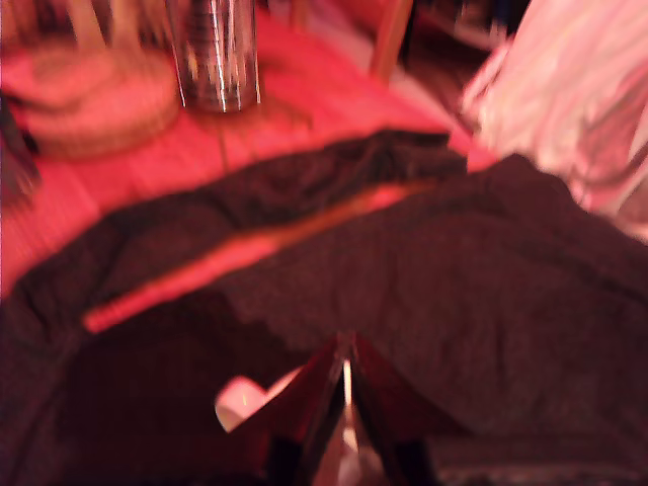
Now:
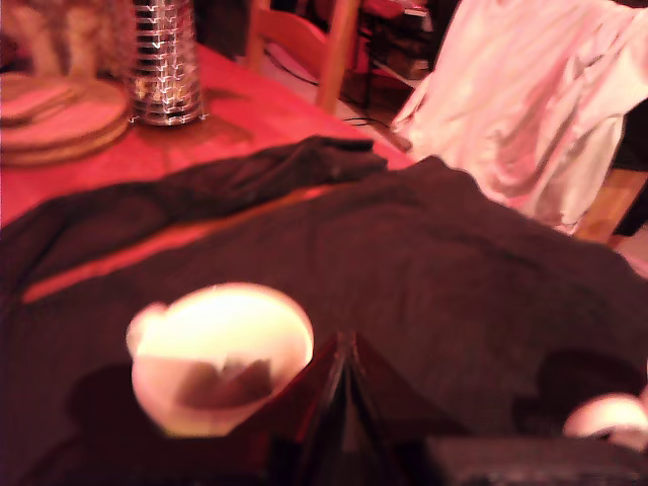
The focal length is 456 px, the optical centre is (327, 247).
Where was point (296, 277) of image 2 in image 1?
[375, 307]
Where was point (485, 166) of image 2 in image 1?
[564, 155]
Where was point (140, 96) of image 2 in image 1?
[192, 76]
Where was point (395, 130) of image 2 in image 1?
[464, 108]
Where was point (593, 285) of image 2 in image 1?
out of view
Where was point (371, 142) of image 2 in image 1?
[446, 134]
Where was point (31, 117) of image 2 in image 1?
[79, 103]
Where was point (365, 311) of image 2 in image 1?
[455, 353]
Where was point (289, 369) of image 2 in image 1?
hidden
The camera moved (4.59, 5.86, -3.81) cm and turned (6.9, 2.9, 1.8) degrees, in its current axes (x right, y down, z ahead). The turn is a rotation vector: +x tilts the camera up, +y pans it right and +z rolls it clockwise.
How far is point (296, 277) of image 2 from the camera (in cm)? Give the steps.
Same point in image 1: (375, 307)
Lens distortion: small
With the camera's turn undone = (375, 307) rotated by (-6.9, -2.9, -1.8) degrees = (355, 362)
Parallax in y = 362 - 277 = 85 px
Pixels from centre = 362 - 247 = 115 px
Depth = (focal length * move down - pixels from centre * move ahead) / parallax = (456 * 5.86 - 115 * (-3.81)) / 85 = (2672.16 - (-438.15)) / 85 = 3110.31 / 85 = 36.6 cm
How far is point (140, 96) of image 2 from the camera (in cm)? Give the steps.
Same point in image 1: (192, 76)
Lens distortion: small
With the camera's turn undone = (192, 76) rotated by (-6.9, -2.9, -1.8) degrees = (168, 138)
Parallax in y = 138 - 96 = 42 px
Pixels from centre = 138 - 247 = -109 px
Depth = (focal length * move down - pixels from centre * move ahead) / parallax = (456 * 5.86 - (-109) * (-3.81)) / 42 = (2672.16 - 415.29) / 42 = 2256.87 / 42 = 53.7 cm
